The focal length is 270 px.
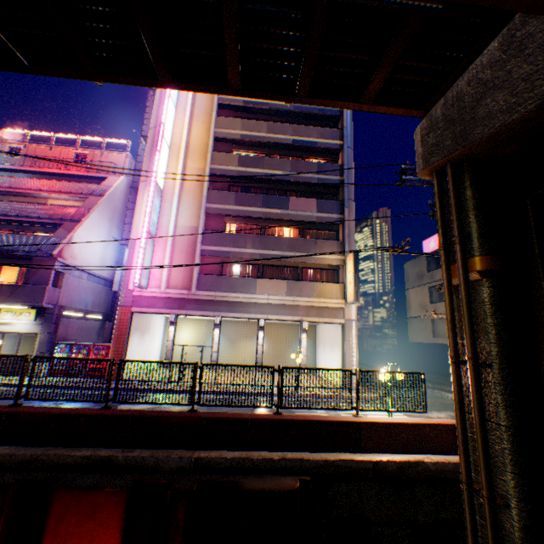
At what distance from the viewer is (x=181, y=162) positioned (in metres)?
19.8

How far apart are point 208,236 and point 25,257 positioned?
39.0 ft

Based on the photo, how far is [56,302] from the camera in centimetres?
1739

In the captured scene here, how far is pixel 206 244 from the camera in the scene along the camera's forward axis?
18.8 metres

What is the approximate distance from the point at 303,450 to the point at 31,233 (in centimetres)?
2466

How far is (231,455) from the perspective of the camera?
6.66m

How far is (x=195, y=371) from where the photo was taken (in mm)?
7703

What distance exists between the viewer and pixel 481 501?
5723mm

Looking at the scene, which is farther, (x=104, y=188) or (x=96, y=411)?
(x=104, y=188)

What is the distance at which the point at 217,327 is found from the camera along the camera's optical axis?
700 inches

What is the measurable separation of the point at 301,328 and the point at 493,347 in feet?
43.3

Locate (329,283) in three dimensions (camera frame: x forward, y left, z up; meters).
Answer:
(18.86, -3.98, -0.80)

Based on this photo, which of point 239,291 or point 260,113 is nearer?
point 239,291

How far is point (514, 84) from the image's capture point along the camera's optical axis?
4.90 m

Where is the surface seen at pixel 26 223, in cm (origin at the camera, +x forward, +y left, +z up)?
(2053, 1851, 363)

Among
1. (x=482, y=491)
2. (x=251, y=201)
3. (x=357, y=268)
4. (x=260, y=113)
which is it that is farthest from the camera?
(x=260, y=113)

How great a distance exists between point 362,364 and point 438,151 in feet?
115

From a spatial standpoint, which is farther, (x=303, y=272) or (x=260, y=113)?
(x=260, y=113)

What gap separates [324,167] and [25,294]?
21.6 m

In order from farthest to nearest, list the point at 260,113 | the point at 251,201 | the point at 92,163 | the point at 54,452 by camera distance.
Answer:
the point at 92,163 > the point at 260,113 > the point at 251,201 > the point at 54,452

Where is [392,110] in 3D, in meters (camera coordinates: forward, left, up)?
(7.50, -3.32, 4.44)

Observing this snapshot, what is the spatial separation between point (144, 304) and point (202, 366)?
11.6m

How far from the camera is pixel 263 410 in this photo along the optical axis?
12.5 metres
